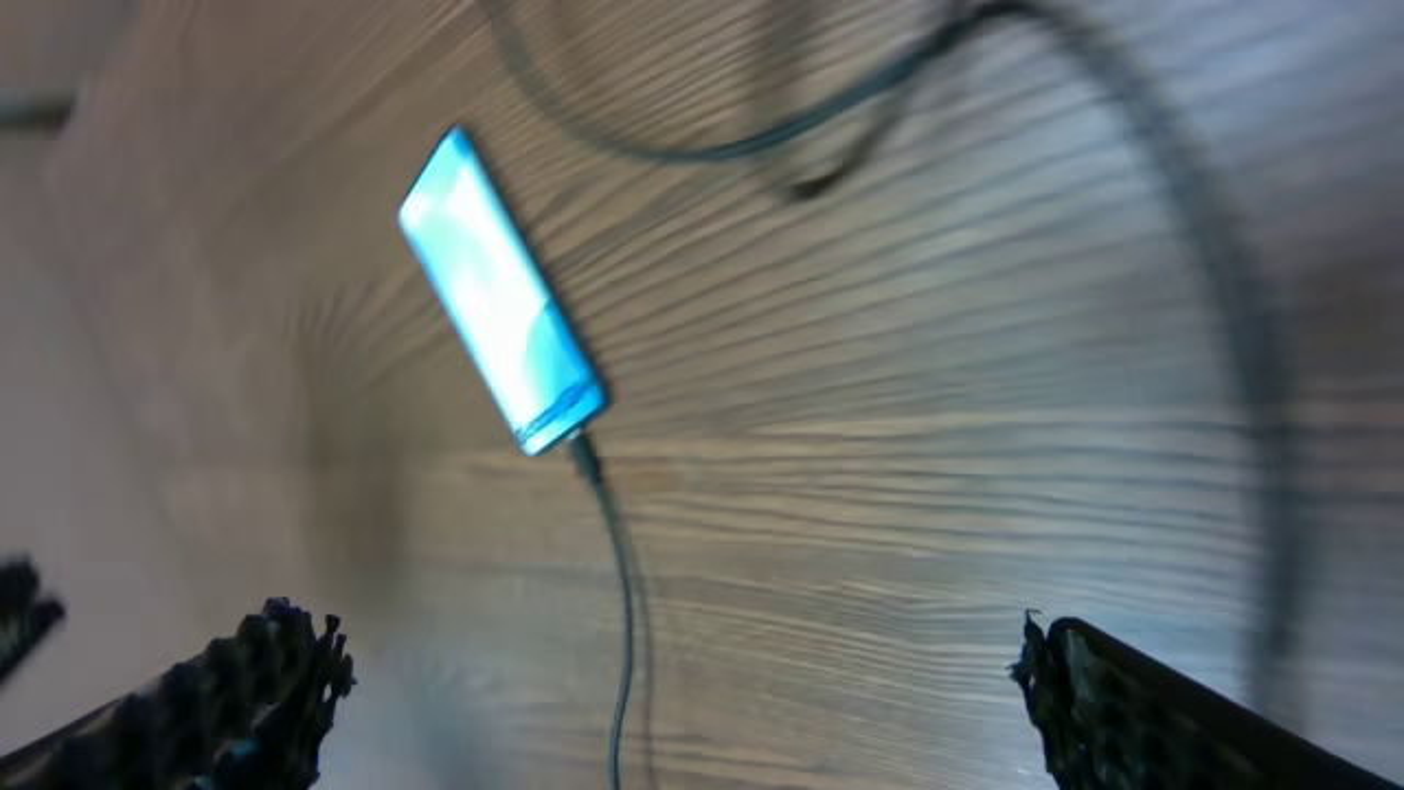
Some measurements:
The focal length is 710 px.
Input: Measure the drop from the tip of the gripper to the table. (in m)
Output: 0.173 m
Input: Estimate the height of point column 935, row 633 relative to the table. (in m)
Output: 0.000 m
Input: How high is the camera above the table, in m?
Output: 0.236 m
